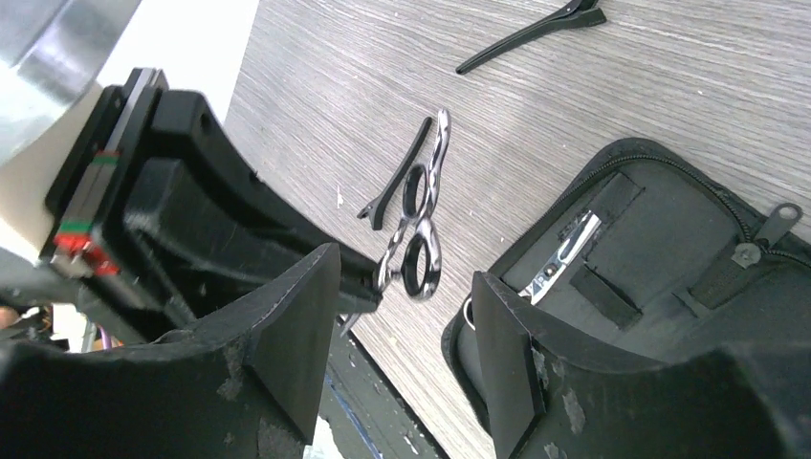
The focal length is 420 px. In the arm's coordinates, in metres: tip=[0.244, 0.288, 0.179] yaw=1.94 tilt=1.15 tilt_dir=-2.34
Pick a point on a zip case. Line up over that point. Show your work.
Zip case: at (626, 322)
Where the gripper would land: (417, 277)
Error right in the picture ≈ 0.031 m
Error up in the picture ≈ -0.028 m
Picture right, in the arm's axes = (cos(yaw), sin(yaw)) = (cos(1.94), sin(1.94)) = (-0.361, 0.933)
Picture up, in the arm's axes = (-sin(yaw), cos(yaw)) = (-0.933, -0.361)
Move = error right × picture right + error up × picture up = 0.031 × (-0.361, 0.933) + (-0.028) × (-0.933, -0.361) = (0.015, 0.039) m
Goal = tip + move = (0.244, 0.288) + (0.015, 0.039) = (0.259, 0.327) m
Distance to move = √(0.015² + 0.039²) = 0.042 m
Lined up before moving (within 0.02 m)? 0.042 ≥ 0.02, so no
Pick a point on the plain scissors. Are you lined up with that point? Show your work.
Plain scissors: at (424, 291)
Where the gripper would land: (417, 277)
Error right in the picture ≈ 0.001 m
Error up in the picture ≈ -0.006 m
Picture right, in the arm's axes = (cos(yaw), sin(yaw)) = (cos(1.94), sin(1.94)) = (-0.361, 0.933)
Picture up, in the arm's axes = (-sin(yaw), cos(yaw)) = (-0.933, -0.361)
Move = error right × picture right + error up × picture up = 0.001 × (-0.361, 0.933) + (-0.006) × (-0.933, -0.361) = (0.005, 0.003) m
Goal = tip + move = (0.244, 0.288) + (0.005, 0.003) = (0.249, 0.291) m
Distance to move = √(0.005² + 0.003²) = 0.006 m
Lined up (within 0.02 m)? 0.006 < 0.02, so yes
